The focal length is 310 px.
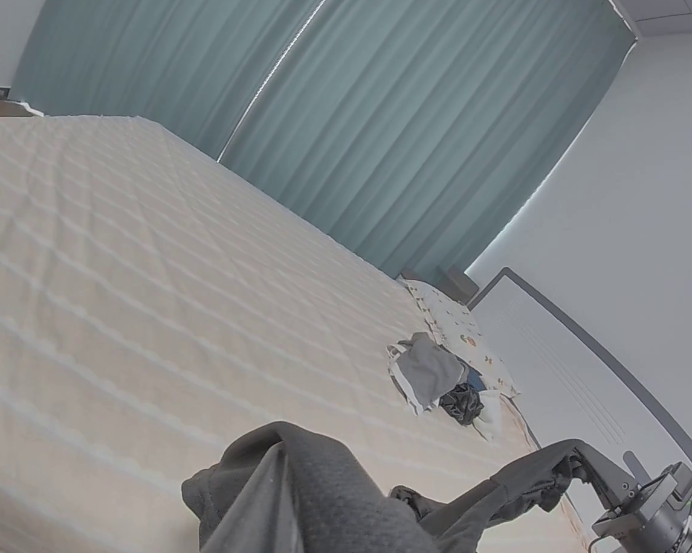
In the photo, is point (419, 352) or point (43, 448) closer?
point (43, 448)

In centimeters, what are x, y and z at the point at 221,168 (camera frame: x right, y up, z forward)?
(-55.4, 49.4, 130.7)

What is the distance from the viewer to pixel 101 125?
31.97 inches

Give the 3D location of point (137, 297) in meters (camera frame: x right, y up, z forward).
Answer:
(-0.312, -0.030, 0.408)

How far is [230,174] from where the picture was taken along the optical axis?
1.336m

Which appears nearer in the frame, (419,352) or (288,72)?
(419,352)

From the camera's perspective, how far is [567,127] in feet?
5.759

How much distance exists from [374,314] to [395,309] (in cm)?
24.3

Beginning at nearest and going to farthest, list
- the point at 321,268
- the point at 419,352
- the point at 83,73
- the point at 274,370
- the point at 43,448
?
the point at 43,448 → the point at 274,370 → the point at 419,352 → the point at 321,268 → the point at 83,73

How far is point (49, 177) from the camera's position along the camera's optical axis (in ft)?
1.448

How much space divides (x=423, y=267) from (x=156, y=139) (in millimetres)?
1698

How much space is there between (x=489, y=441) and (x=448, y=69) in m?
1.808

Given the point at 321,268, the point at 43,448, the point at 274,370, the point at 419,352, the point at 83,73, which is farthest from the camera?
the point at 83,73

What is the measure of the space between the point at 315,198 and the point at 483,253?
3.816ft

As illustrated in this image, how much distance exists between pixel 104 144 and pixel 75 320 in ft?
2.372

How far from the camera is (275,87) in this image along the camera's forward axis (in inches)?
60.00

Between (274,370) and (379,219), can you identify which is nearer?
(274,370)

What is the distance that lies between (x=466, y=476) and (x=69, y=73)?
268.7 cm

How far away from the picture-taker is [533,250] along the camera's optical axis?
1.662m

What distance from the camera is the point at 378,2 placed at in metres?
1.374

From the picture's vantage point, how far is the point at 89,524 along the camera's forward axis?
166mm

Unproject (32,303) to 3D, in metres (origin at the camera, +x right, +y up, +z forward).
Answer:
(-0.377, -0.030, 0.266)

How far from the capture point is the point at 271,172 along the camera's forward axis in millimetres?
1722
